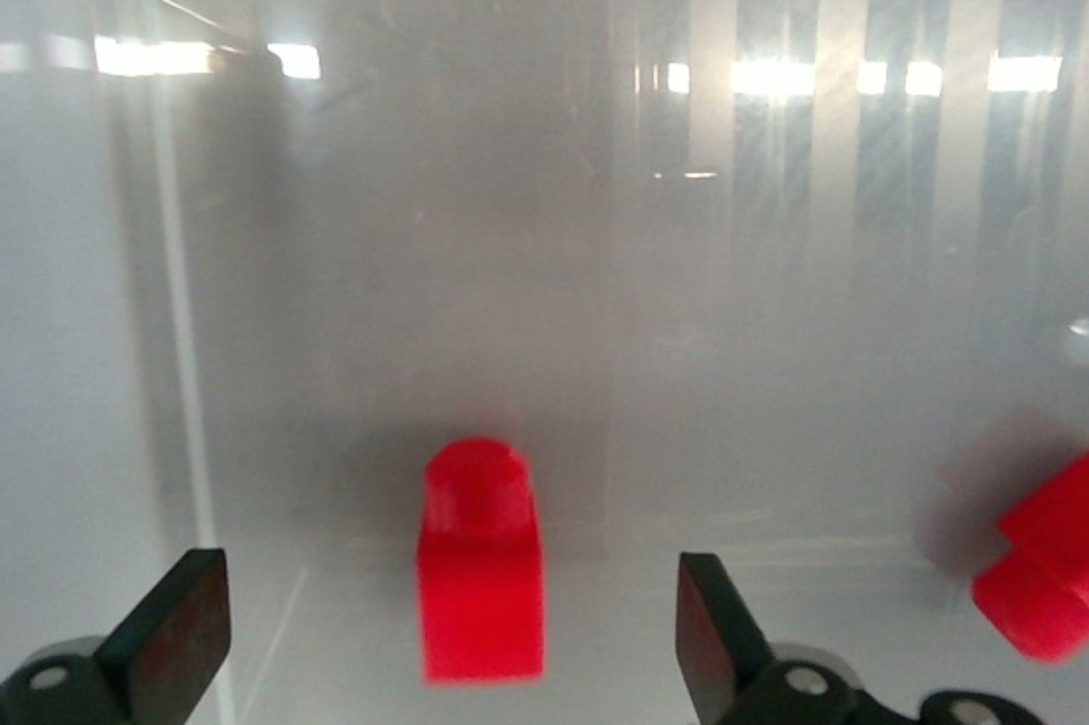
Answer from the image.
From one end to the other, the red block is roughly 62 mm.
The red block has a width of 31 mm.
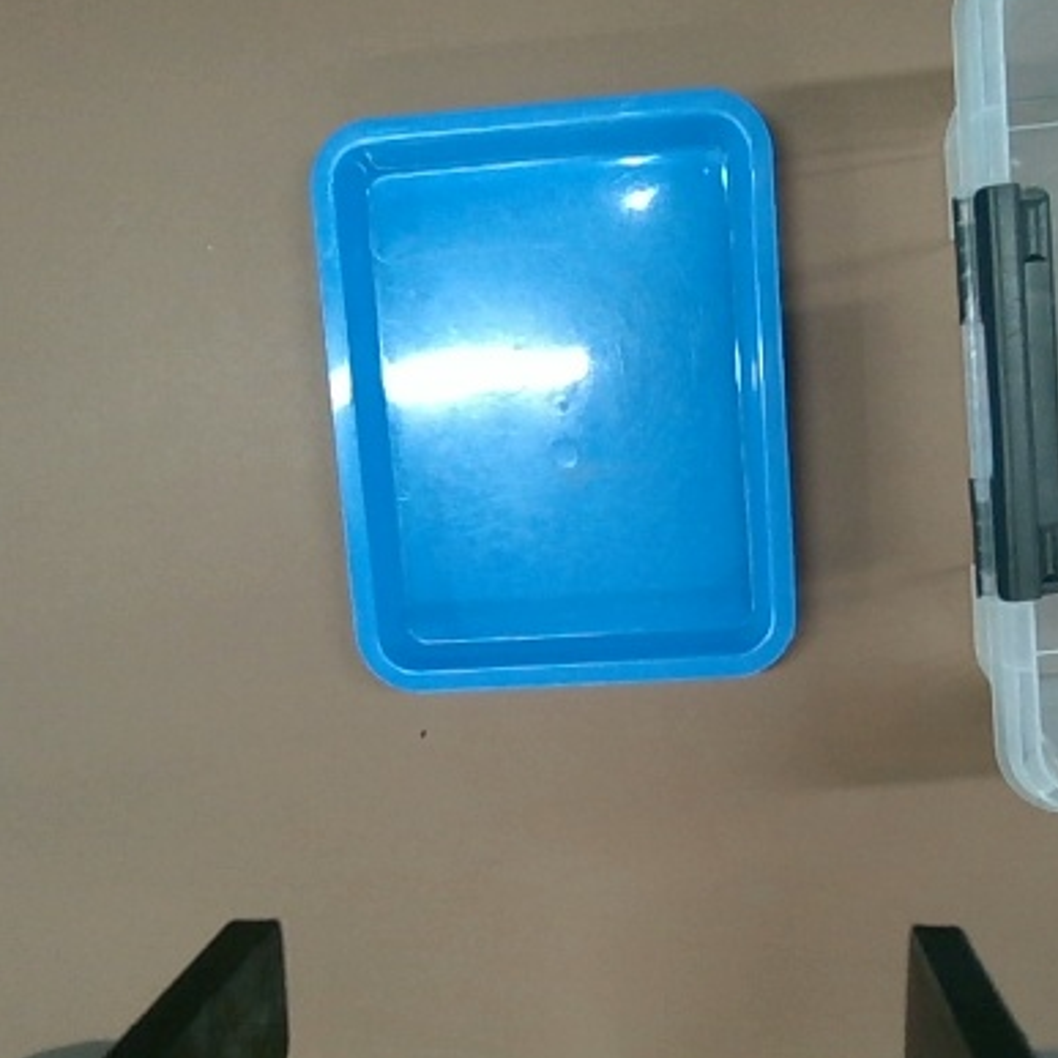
The blue tray has a width of 266 mm.
